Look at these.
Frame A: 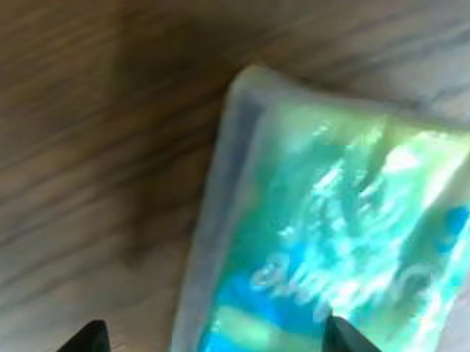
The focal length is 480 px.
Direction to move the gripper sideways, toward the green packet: right.
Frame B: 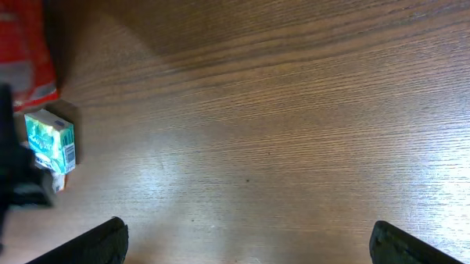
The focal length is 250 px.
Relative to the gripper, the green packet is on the left.
